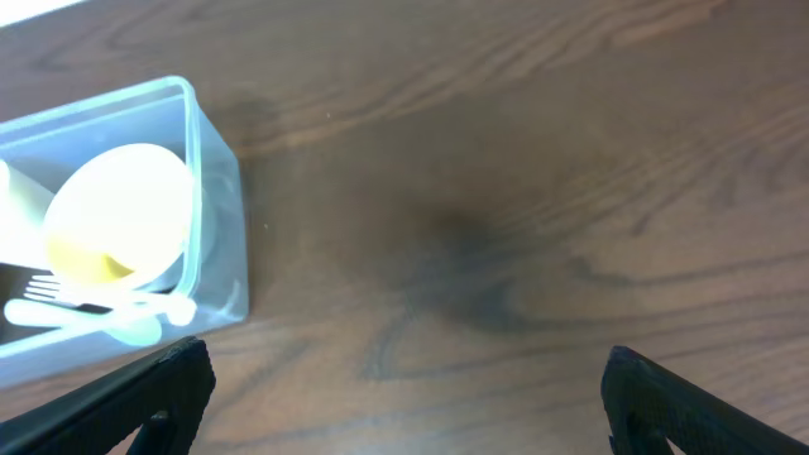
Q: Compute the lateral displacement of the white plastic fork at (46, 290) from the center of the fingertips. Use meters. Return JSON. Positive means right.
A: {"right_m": -0.316}
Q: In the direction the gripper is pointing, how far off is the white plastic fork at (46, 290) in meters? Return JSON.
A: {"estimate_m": 0.230}
